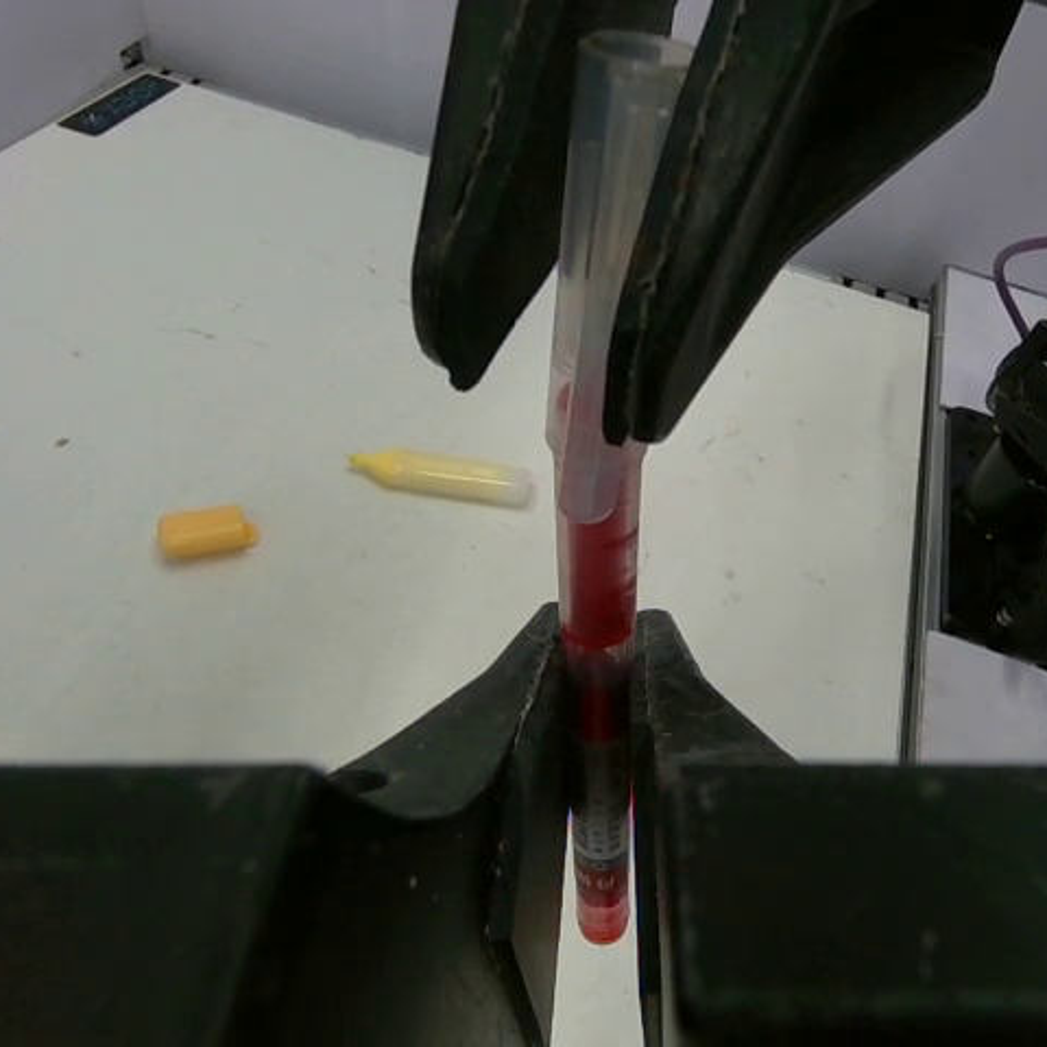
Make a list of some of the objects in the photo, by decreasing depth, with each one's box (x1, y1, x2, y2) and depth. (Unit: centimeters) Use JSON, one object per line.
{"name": "yellow marker", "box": [349, 449, 532, 508], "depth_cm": 48.4}
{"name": "yellow marker", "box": [157, 506, 260, 558], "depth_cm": 43.1}

